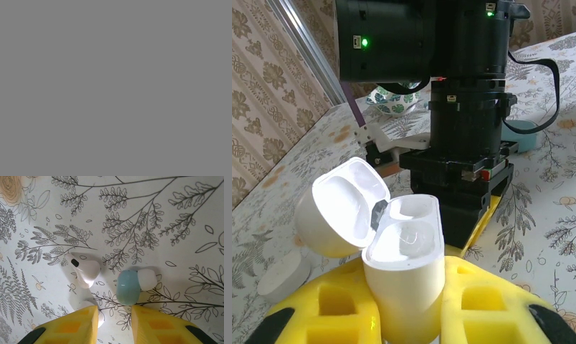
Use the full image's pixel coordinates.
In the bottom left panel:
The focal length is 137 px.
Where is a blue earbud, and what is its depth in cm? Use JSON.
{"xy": [130, 287], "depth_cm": 7.5}
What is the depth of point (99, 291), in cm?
10.4
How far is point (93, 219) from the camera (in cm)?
9.1
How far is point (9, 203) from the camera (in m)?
0.132
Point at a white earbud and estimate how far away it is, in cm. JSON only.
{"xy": [84, 270], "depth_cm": 8.7}
